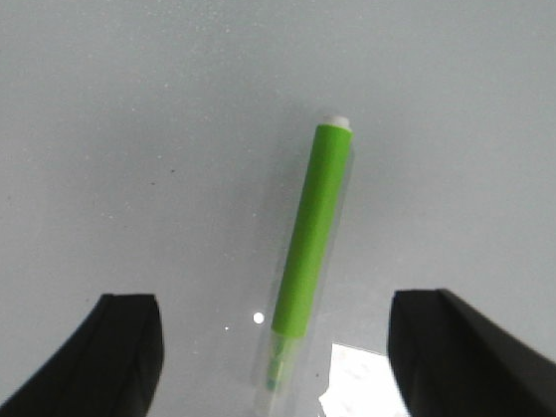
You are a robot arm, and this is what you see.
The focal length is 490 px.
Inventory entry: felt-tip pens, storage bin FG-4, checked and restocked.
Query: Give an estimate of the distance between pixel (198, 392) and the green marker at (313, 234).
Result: 9.0 centimetres
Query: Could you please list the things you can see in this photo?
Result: A green marker-like stick, a white patch, two black gripper fingers, a grey surface
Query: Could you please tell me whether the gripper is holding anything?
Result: No, the gripper's fingers are apart and don't appear to be holding anything.
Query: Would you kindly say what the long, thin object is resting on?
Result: It is resting on a plain grey surface.
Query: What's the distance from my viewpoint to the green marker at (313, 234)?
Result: 20.9 centimetres
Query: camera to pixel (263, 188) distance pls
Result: 22.4 centimetres
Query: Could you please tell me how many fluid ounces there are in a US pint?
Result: There are 16 US fluid ounces in a US pint.
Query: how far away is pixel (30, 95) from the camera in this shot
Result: 22.7 centimetres
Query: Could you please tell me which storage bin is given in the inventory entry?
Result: Bin FG-4
